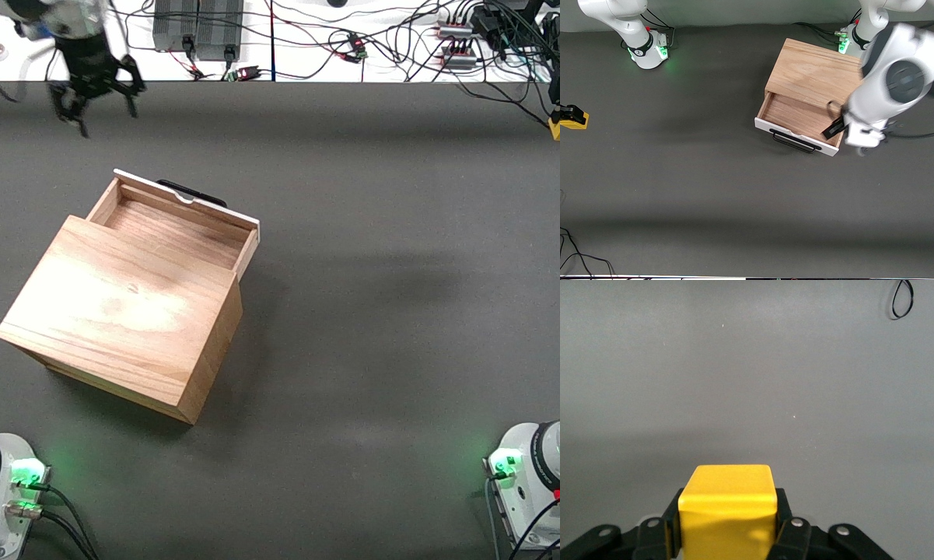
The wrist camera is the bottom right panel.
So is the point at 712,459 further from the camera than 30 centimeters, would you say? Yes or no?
yes
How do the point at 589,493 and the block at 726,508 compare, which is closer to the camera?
block at 726,508
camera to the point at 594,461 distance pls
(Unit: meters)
0.545
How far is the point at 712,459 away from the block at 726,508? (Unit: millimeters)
437
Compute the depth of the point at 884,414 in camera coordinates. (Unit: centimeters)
53.2
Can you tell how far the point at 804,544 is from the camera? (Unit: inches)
3.8
